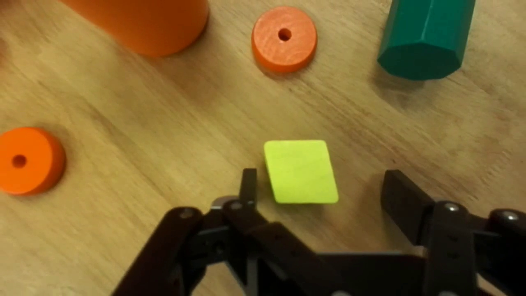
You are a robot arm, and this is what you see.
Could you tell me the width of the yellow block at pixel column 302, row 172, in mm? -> 29 mm
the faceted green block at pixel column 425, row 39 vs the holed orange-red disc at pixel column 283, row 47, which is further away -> the holed orange-red disc
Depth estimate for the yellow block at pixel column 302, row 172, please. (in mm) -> 133 mm
